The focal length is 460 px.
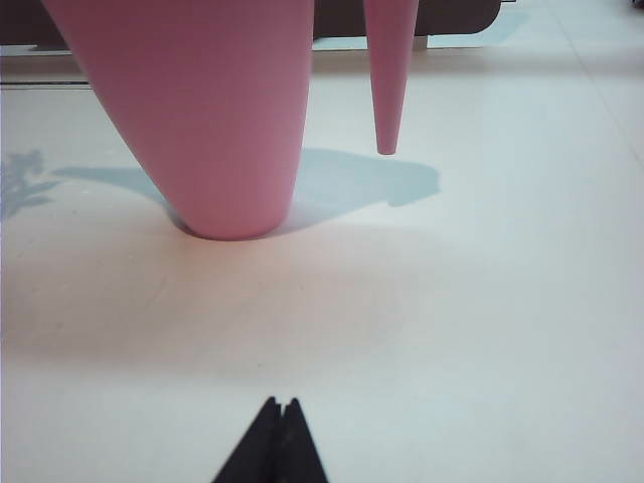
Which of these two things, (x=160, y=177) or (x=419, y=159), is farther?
(x=419, y=159)

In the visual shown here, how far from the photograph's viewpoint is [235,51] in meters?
0.225

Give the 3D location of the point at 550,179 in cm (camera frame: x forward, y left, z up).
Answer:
(37.0, -17.9, 4.9)

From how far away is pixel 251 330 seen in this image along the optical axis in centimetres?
27.0

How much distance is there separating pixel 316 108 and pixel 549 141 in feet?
0.809

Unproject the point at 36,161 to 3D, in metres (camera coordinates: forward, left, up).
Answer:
(0.471, 0.298, 0.080)

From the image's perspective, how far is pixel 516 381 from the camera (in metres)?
0.230

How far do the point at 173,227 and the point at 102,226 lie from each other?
0.060 metres

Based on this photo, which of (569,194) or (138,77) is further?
(569,194)

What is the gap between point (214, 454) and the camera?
8.39 inches

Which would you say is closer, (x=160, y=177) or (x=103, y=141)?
(x=160, y=177)

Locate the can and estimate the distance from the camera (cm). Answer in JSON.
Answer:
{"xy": [217, 112], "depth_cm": 24.6}

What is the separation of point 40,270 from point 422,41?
55.0cm

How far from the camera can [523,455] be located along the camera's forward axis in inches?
7.95

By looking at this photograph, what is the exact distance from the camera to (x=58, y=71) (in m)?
0.703

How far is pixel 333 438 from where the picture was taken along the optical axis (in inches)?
8.44

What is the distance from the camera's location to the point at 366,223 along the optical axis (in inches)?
13.49

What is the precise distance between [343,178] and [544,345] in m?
0.213
